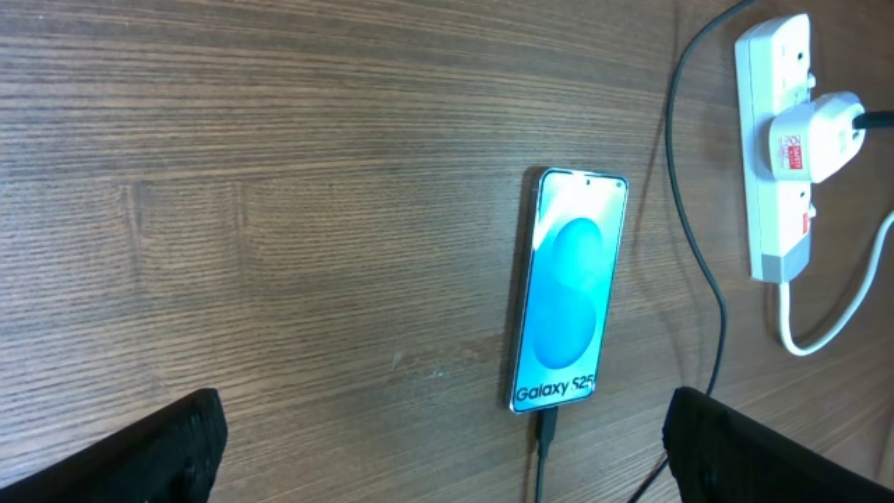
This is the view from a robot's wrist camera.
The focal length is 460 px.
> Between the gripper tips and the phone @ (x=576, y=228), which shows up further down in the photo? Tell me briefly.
The gripper tips are further down in the photo.
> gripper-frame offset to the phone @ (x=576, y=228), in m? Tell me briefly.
Shift 0.074 metres right, 0.031 metres down and 0.172 metres forward.
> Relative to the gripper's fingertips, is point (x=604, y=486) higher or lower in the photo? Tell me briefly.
In the photo, point (x=604, y=486) appears lower than the gripper's fingertips.
